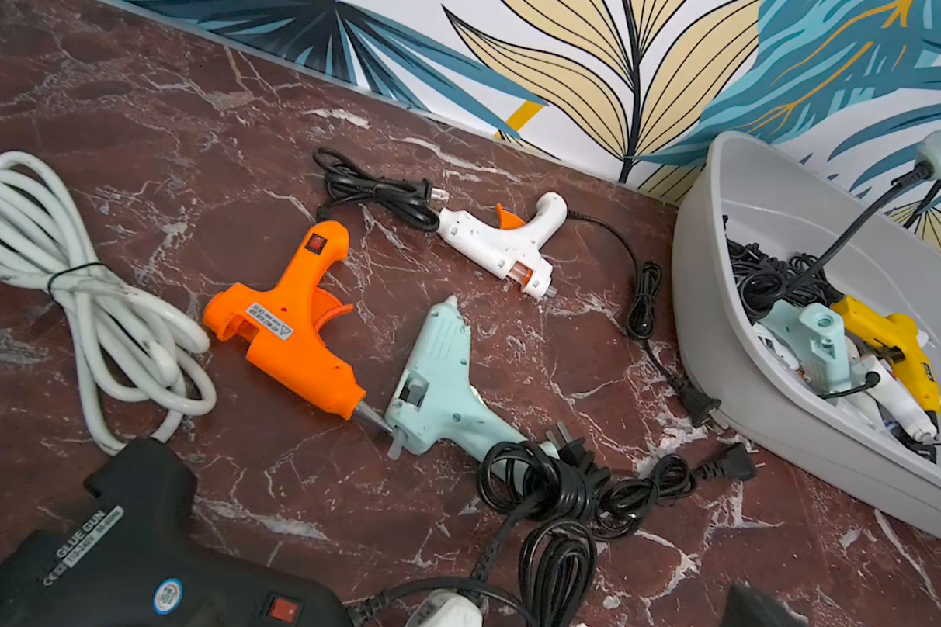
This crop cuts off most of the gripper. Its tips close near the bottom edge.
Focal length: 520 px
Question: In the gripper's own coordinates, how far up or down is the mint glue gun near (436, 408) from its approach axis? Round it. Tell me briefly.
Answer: You'd move 10 centimetres down.

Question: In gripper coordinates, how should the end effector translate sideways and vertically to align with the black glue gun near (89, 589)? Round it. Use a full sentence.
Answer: Move the gripper 15 centimetres to the left and 10 centimetres down.

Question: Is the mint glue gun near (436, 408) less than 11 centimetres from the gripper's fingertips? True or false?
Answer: false

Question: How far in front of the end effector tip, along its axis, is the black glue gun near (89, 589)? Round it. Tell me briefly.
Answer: That'd be 8 centimetres.

